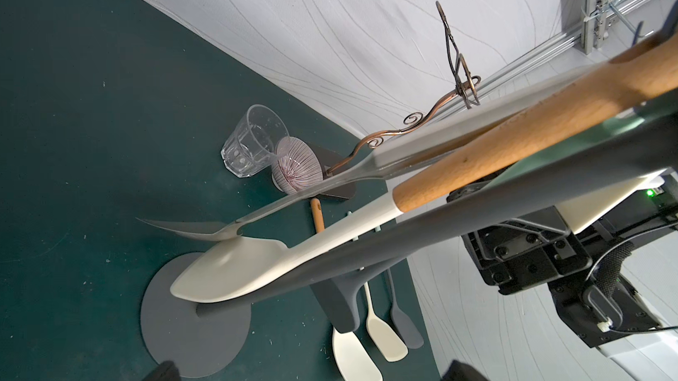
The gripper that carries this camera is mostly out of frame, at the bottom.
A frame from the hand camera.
Input: How far do I need to slide sideways to line up with the cup at <250, 145>, in cm? Just the number. Positive means left.
Output: +9.2
Input: Depth estimate for the cup at <250, 145>, please. Use cm. Just the number.
Output: 40.4
